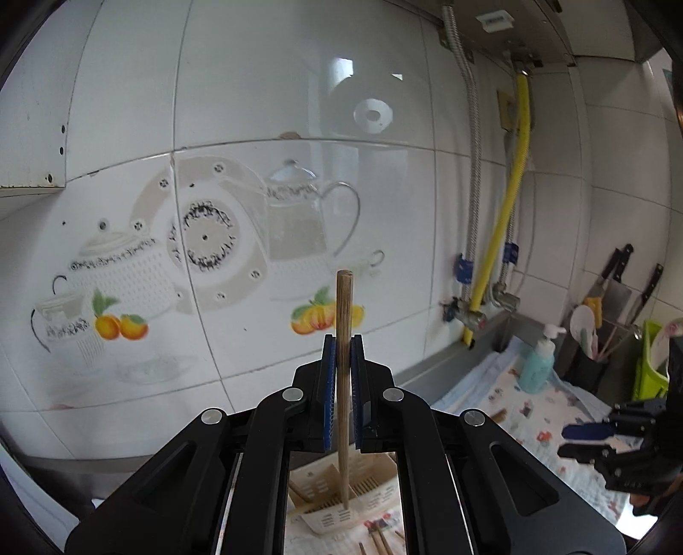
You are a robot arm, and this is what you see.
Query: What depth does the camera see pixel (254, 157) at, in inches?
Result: Around 8.8 inches.
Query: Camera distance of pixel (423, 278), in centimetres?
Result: Pixel (423, 278) sits about 38.7 centimetres away.
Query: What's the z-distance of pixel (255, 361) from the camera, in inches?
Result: It's about 11.1 inches away.
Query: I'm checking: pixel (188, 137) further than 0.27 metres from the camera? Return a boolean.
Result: False
